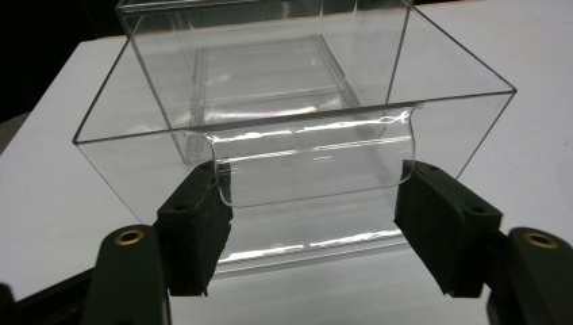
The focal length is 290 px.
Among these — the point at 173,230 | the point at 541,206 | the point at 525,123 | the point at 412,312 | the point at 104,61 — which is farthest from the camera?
the point at 104,61

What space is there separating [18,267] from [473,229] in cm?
23.6

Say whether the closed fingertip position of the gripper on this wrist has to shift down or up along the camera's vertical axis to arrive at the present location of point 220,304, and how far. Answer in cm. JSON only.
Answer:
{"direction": "down", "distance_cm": 7.1}

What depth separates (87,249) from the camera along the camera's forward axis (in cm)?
18.2

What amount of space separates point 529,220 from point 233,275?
0.617ft

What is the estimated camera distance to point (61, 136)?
0.254m

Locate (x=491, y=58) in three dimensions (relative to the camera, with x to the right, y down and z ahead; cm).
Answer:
(22.0, -11.2, 31.3)

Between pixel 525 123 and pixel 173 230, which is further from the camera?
pixel 525 123

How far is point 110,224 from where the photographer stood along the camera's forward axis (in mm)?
195

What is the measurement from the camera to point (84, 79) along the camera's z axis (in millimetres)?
315

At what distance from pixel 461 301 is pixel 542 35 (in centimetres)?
35.8

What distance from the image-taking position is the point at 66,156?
0.777 feet

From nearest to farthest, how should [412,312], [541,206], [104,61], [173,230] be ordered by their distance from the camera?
1. [173,230]
2. [412,312]
3. [541,206]
4. [104,61]

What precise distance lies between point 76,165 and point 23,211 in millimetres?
45

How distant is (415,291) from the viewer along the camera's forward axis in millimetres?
160

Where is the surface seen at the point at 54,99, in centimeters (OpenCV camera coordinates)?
(-23.3, -6.3, 29.2)

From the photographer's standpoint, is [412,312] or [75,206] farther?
[75,206]

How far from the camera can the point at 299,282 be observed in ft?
0.547

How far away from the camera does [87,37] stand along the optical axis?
108.5cm

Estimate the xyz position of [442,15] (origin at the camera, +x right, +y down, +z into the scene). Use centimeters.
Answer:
(21.1, -19.9, 39.3)

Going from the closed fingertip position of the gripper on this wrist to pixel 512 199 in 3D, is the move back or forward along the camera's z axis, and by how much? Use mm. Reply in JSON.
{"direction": "forward", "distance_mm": 82}

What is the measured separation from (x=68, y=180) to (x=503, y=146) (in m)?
0.335

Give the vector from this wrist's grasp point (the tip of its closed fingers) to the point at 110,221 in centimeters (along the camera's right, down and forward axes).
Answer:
(-12.8, 3.2, 8.2)

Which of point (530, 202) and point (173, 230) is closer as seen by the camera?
point (173, 230)

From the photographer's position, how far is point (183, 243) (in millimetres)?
68

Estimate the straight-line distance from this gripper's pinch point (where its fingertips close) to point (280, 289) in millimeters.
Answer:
83

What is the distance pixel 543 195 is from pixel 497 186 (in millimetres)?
28
